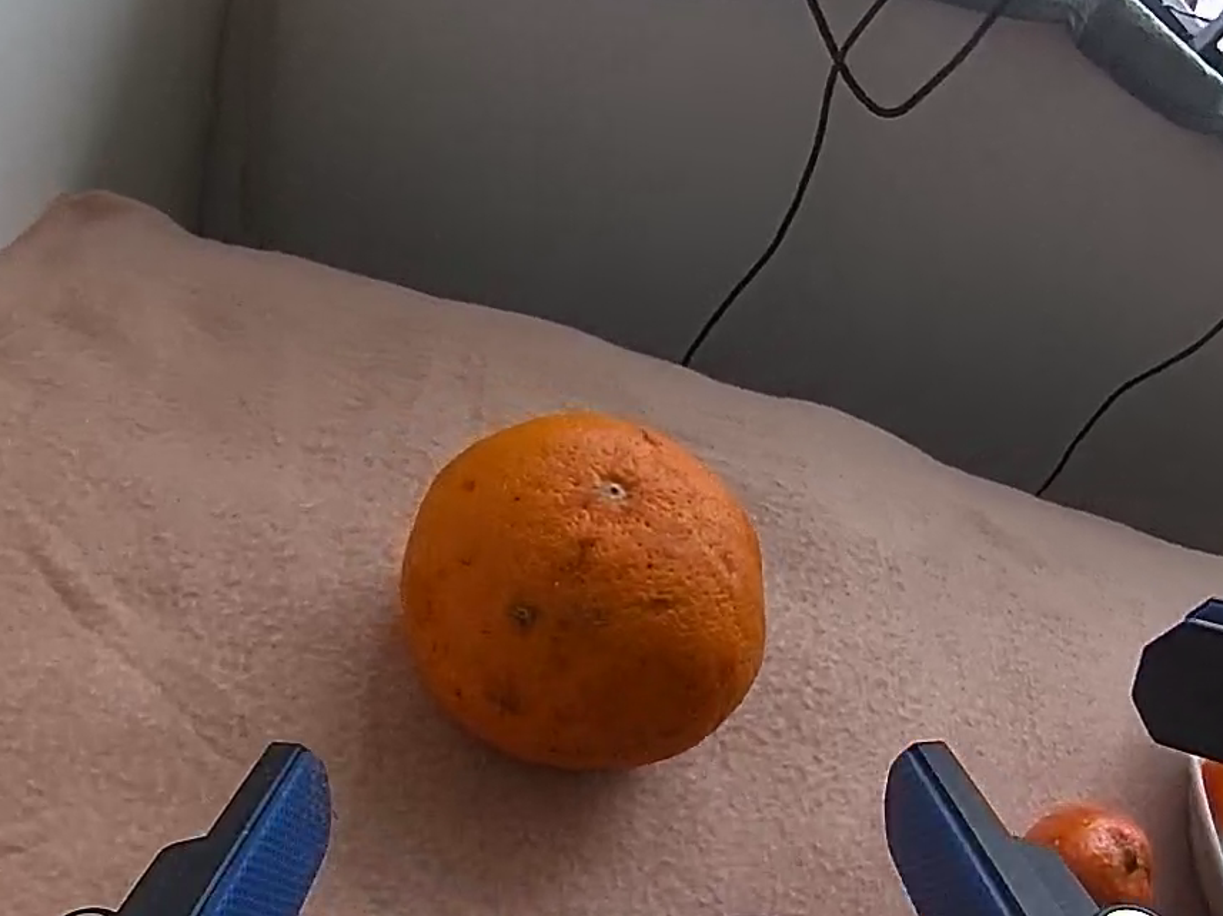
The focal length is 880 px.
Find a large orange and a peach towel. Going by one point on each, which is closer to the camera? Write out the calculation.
Large orange: pixel (584, 589), depth ≈ 14.8 cm
Peach towel: pixel (56, 487), depth ≈ 17.2 cm
Comparison: 14.8 < 17.2
Closer: large orange
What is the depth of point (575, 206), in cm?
38.8
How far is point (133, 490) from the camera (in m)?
0.18
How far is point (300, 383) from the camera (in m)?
0.22
